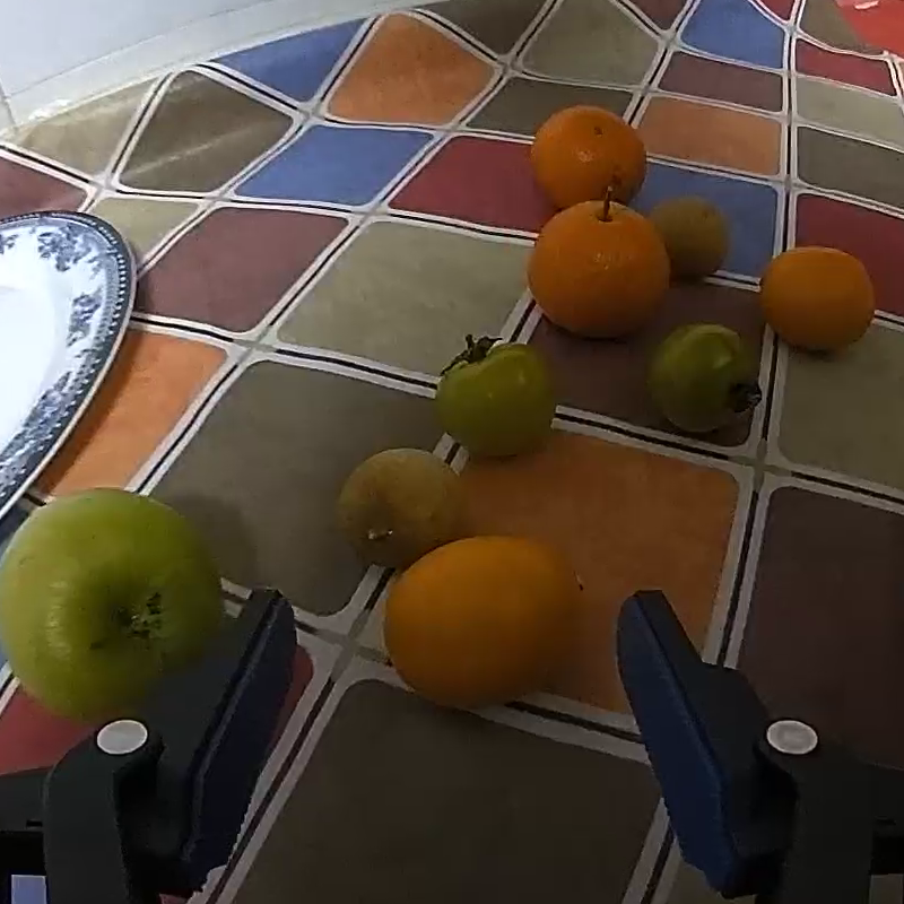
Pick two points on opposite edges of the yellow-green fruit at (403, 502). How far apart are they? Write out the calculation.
True span ≈ 2.7 cm
Endpoints: (344, 534), (456, 474)
Apparent span = √((456 - 344)² + (534 - 474)²) = 127 px
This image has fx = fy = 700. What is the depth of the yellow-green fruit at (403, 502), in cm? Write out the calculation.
Distance = focal length × true span / apparent span = 700 × 2.7 / 127 = 14.9 cm
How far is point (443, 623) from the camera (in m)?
0.120
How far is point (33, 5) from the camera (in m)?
0.247
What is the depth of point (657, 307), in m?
0.193
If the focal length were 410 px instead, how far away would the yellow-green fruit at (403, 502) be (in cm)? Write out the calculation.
Distance = focal length × true span / apparent span = 410 × 2.7 / 127 = 8.7 cm
